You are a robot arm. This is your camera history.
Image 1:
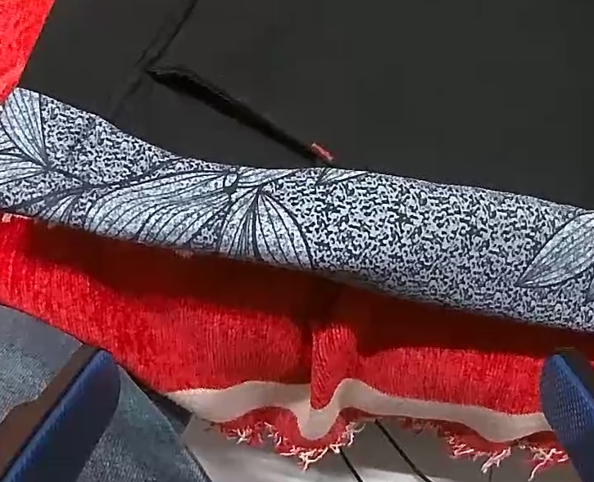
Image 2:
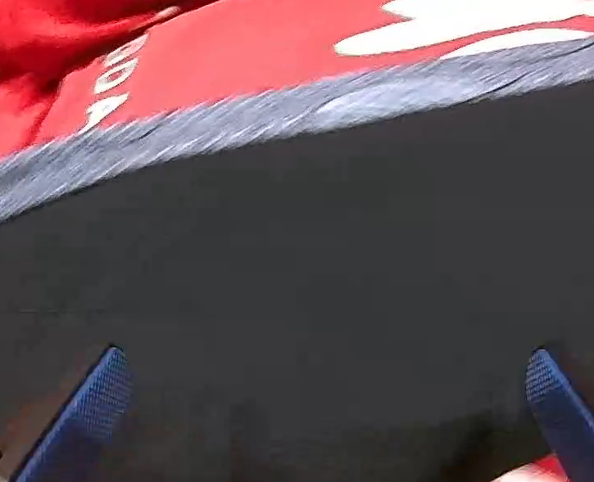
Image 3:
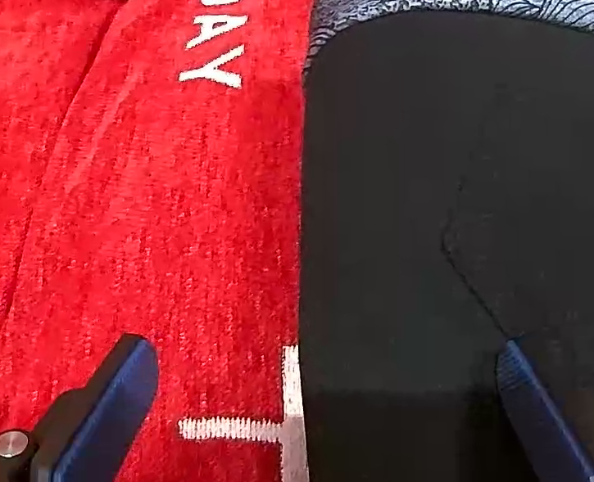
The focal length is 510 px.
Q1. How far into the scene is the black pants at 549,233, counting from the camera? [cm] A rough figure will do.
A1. 13 cm

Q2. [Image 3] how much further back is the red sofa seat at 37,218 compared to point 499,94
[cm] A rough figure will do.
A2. 7 cm

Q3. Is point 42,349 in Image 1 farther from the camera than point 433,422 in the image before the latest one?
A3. yes

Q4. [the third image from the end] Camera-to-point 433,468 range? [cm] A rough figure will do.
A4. 52 cm

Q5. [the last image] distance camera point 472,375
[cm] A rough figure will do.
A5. 11 cm

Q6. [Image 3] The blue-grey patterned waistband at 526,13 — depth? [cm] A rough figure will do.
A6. 16 cm

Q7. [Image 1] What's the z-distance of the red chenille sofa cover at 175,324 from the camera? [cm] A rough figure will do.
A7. 19 cm

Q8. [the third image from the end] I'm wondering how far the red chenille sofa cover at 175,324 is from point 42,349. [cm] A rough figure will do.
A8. 6 cm

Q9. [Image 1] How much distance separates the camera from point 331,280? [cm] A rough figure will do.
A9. 18 cm

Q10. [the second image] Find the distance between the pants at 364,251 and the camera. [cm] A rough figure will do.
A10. 19 cm

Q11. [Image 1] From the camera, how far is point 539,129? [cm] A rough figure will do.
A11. 17 cm

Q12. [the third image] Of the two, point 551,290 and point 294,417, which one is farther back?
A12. point 294,417

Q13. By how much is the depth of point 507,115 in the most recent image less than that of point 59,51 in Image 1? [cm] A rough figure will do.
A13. 5 cm

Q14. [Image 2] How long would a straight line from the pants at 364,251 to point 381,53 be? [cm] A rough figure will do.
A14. 15 cm

